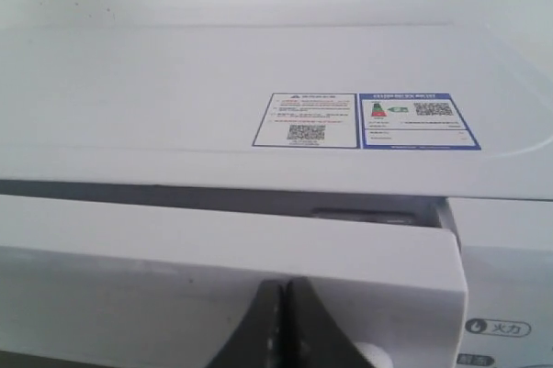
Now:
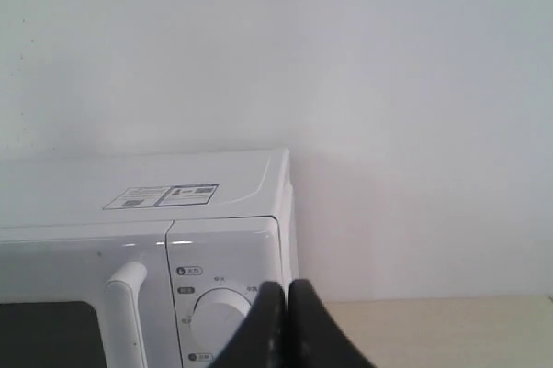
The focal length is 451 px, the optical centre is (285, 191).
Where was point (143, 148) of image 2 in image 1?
[246, 14]
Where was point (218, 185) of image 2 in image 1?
[451, 99]
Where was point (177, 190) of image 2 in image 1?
[374, 105]
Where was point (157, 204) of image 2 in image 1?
[362, 140]
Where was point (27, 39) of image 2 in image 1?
out of view
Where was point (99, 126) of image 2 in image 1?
out of view
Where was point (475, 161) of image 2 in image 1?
out of view
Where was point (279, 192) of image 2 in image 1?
out of view
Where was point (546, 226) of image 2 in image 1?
out of view
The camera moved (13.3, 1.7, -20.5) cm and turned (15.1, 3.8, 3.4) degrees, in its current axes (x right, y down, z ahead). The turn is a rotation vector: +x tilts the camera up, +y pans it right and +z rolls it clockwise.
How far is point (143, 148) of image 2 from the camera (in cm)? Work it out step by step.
In image 1: (246, 14)
Lens distortion: small
Without the rotation = (246, 14) rotated by (-15.1, -3.8, -3.4) degrees = (212, 143)
Parallax in x = 212 − 143 = 69 px
Pixels from centre = 212 − 285 = -73 px
Depth = (focal length × move right − pixels from centre × move ahead) / parallax = (451 × 13.3 − (-73) × (-20.5)) / 69 = (5998.3 − 1496.5) / 69 = 4501.8 / 69 = 65.2 cm
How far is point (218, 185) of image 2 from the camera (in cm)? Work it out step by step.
In image 1: (451, 99)
Lens distortion: small
Without the rotation = (451, 99) rotated by (-15.1, -3.8, -3.4) degrees = (413, 211)
Parallax in x = 413 − 218 = 195 px
Pixels from centre = 413 − 285 = 128 px
Depth = (focal length × move right − pixels from centre × move ahead) / parallax = (451 × 13.3 − 128 × (-20.5)) / 195 = (5998.3 − (-2624)) / 195 = 8622.3 / 195 = 44.2 cm
